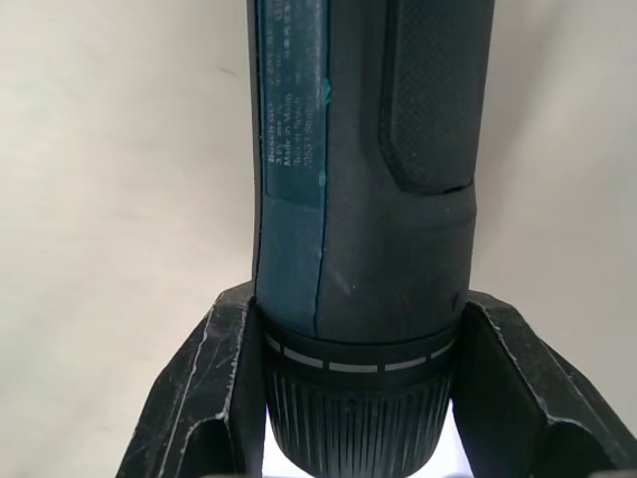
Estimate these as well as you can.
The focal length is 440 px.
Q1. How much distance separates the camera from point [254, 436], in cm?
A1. Approximately 6.9 cm.

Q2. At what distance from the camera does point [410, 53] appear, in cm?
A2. 6.0 cm from the camera.

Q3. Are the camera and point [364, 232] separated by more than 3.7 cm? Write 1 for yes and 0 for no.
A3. 1

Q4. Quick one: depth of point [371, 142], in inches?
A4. Somewhere near 2.5 in.

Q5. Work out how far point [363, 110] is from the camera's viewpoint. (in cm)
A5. Estimated at 6.1 cm.

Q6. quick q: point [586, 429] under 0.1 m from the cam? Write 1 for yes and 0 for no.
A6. 1

